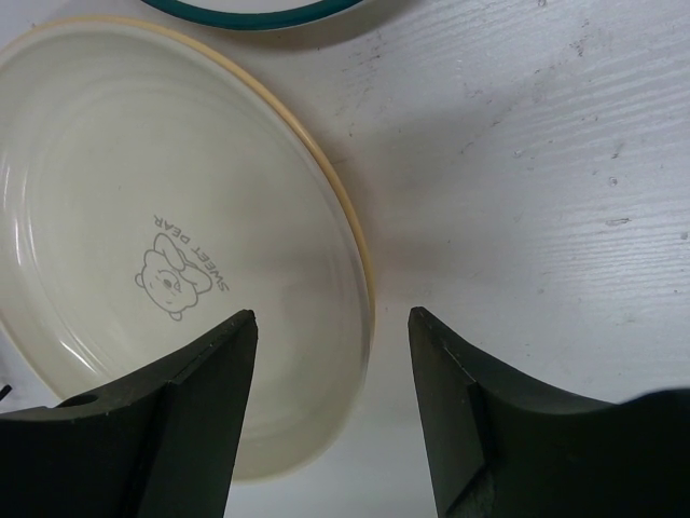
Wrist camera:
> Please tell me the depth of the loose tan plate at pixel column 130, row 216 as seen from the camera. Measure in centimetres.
19.1 cm.
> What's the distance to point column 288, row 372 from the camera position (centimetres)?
19.6 cm.
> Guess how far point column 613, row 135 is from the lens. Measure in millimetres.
133 mm.
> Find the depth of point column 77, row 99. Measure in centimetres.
16.8 cm.
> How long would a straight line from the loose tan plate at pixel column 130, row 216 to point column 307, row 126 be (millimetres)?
93 mm.
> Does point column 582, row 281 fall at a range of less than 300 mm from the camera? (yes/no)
Yes.
